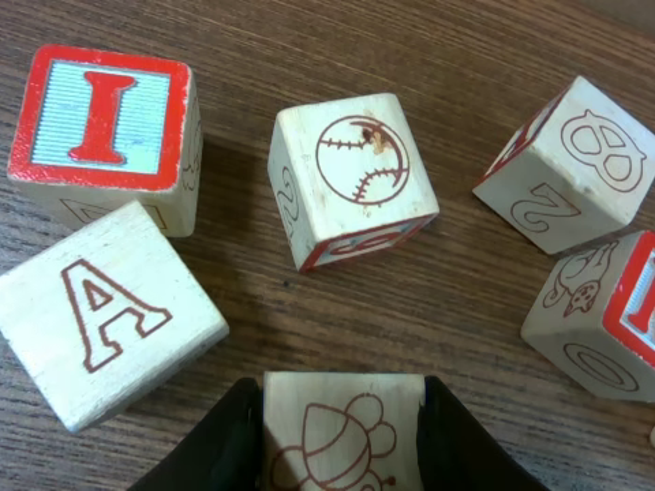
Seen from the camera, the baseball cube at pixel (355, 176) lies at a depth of nine centimetres.
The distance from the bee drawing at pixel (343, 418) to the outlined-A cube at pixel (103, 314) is five centimetres.
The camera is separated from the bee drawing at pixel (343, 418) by eight centimetres.
